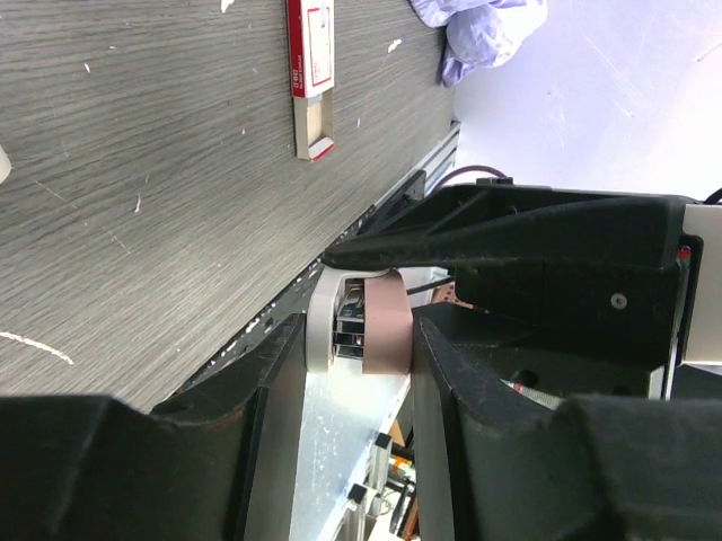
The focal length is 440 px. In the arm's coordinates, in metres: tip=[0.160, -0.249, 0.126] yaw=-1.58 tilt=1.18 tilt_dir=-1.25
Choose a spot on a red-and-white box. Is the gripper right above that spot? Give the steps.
Red-and-white box: pixel (309, 16)
Where the gripper would land: (341, 318)
Error right in the picture: about 0.151 m (measured in the arm's xy plane; from this camera angle, the point appears left of the landing spot)
Error up in the picture: about 0.081 m
Picture right, in the arm's axes = (cos(yaw), sin(yaw)) = (cos(-1.58), sin(-1.58)) = (-0.009, -1.000)
Picture up, in the arm's axes = (-sin(yaw), cos(yaw)) = (1.000, -0.009)
Move = error right * picture right + error up * picture up = 0.151 * (-0.009, -1.000) + 0.081 * (1.000, -0.009) = (0.080, -0.152) m
New position = tip + move = (0.160, -0.249) + (0.080, -0.152) = (0.240, -0.401) m
Distance to move = sqrt(0.080^2 + (-0.152)^2) = 0.172 m
Lined up (within 0.02 m)? 0.172 >= 0.02, so no
